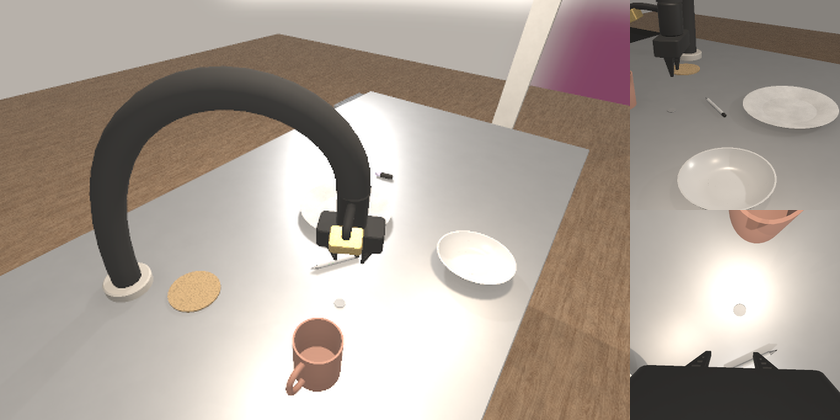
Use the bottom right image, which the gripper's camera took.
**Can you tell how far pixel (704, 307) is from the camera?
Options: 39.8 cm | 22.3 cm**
22.3 cm

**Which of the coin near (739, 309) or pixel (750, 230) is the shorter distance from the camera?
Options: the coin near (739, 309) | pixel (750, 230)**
pixel (750, 230)

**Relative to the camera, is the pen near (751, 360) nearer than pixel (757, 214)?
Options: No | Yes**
No

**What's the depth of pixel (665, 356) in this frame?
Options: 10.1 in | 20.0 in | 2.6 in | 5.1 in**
10.1 in

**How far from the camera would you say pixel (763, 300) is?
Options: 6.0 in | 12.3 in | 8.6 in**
8.6 in

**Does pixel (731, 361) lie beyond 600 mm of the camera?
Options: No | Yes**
No

